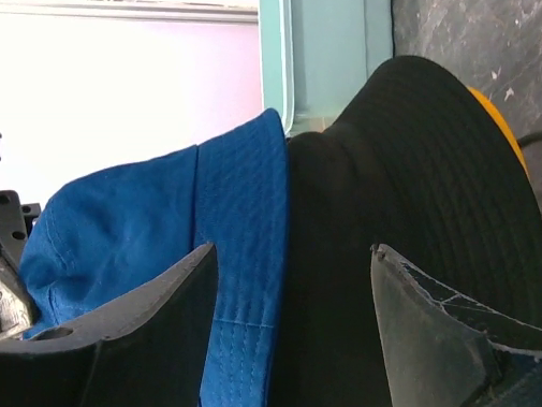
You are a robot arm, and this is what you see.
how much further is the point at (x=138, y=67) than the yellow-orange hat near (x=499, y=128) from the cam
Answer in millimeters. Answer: 737 millimeters
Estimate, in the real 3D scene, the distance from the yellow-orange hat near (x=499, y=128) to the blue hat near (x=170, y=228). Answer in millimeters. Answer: 160 millimeters
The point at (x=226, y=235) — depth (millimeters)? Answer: 194 millimeters
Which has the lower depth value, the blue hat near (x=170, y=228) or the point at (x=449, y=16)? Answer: the blue hat near (x=170, y=228)
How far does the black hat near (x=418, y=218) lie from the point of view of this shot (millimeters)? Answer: 196 millimeters
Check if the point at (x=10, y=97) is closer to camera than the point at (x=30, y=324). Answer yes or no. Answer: no
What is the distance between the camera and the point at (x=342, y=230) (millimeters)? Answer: 198 millimeters
